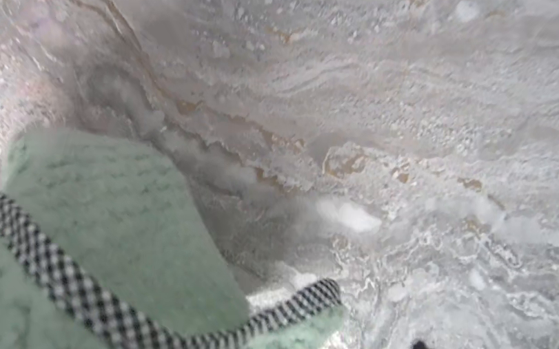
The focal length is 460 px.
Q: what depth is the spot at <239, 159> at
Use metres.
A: 0.242 metres
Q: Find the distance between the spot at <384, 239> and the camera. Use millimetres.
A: 256 millimetres
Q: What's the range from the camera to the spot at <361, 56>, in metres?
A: 0.245 metres
